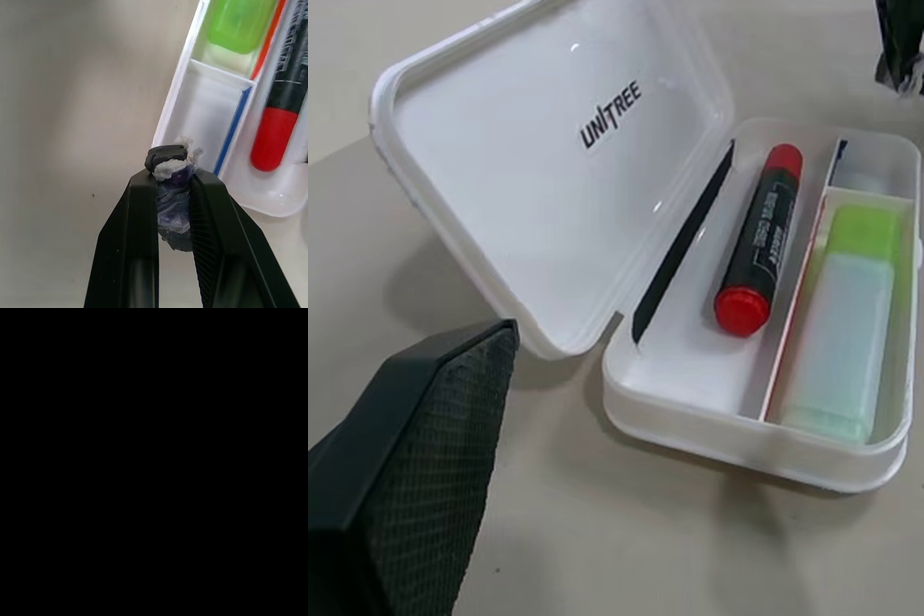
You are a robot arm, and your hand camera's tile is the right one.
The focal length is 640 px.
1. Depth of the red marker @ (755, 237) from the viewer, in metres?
About 0.228 m.
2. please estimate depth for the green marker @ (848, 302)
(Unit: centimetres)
That's 20.3 cm.
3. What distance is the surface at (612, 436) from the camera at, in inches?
That's 7.4 in.
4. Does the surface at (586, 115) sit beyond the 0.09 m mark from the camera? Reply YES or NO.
YES
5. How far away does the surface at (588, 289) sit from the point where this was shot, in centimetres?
It's roughly 19.9 cm from the lens.
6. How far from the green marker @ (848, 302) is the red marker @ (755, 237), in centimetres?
Around 4.3 cm, point to point.
